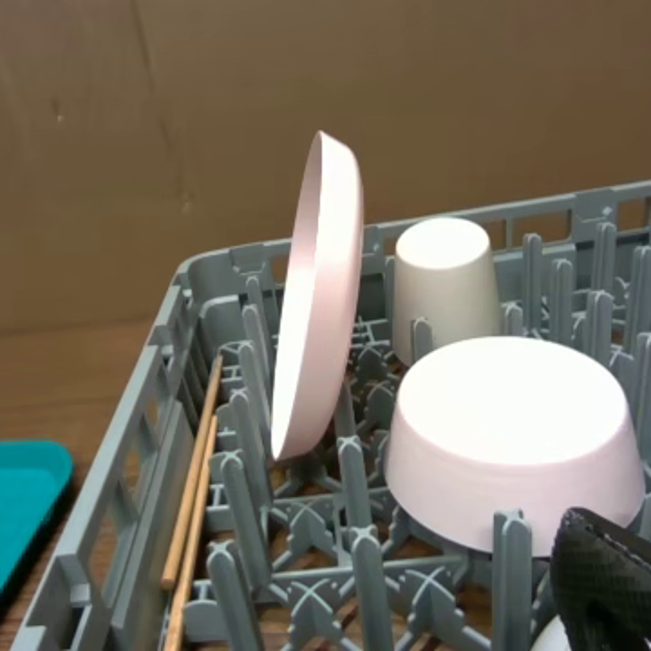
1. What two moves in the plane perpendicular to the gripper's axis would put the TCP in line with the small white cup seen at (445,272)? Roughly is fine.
right: 0.10 meters; down: 0.05 meters
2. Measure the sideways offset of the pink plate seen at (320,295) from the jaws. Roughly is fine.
right: 0.02 meters
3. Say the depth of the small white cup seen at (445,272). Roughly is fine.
about 0.35 meters
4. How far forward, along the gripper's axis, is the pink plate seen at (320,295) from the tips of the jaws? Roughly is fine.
about 0.16 meters
